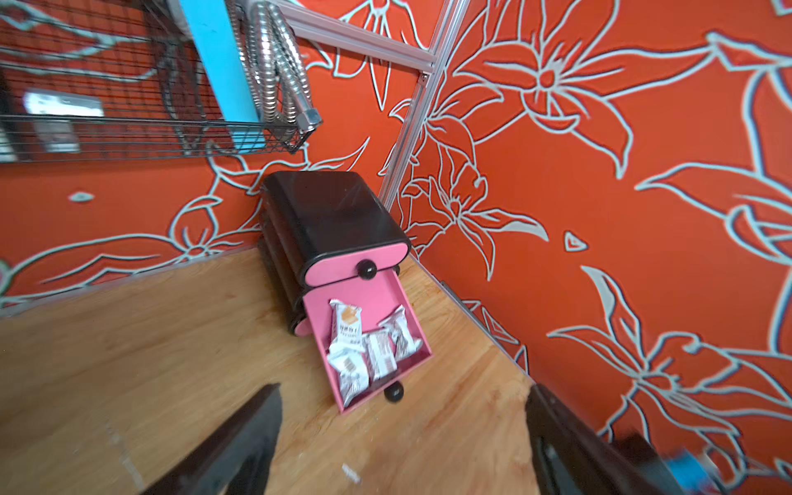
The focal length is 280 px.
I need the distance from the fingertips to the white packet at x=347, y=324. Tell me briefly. Looks like 352 millimetres.
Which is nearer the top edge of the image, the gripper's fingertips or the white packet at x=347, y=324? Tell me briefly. The white packet at x=347, y=324 is closer to the top edge than the gripper's fingertips.
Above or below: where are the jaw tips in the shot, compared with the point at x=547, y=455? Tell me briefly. The jaw tips appear above the point at x=547, y=455 in the shot.
